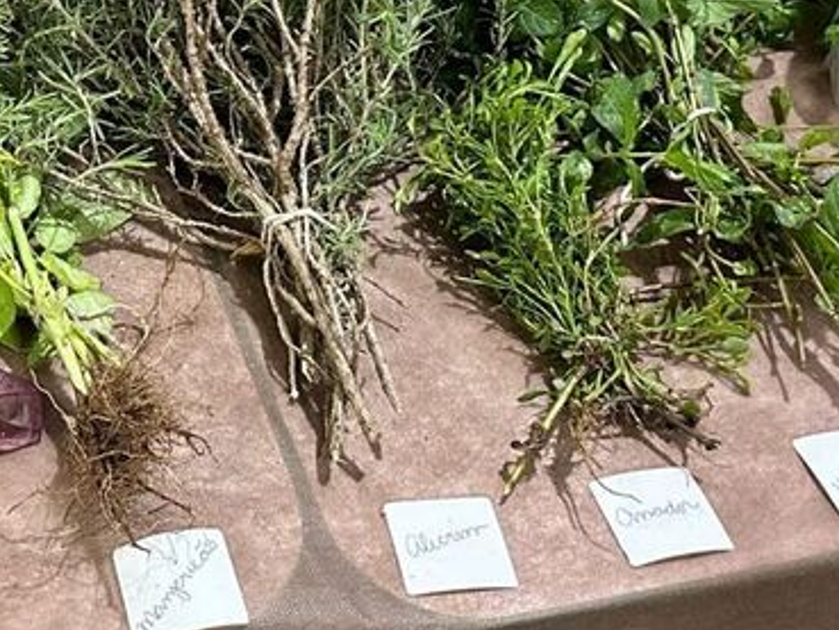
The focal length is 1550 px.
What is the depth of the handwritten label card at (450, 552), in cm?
85.7
